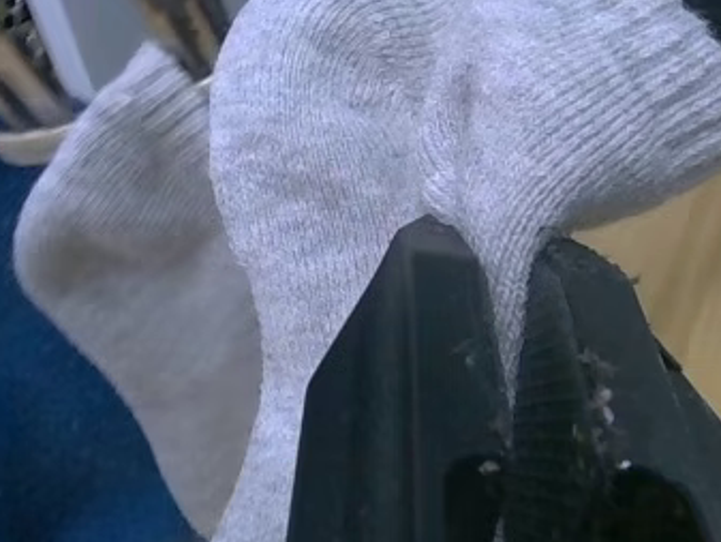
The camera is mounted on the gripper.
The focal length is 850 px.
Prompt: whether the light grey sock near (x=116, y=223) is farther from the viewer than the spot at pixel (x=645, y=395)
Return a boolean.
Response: true

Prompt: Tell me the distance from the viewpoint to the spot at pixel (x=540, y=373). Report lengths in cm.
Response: 7.5 cm

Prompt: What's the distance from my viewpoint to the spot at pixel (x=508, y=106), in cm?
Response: 9.1 cm

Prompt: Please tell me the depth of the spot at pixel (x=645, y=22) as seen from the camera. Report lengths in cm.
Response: 8.7 cm

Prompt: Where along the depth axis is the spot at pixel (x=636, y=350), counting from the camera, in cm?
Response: 7.2 cm

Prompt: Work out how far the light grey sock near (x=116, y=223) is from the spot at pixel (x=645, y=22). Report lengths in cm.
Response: 12.3 cm

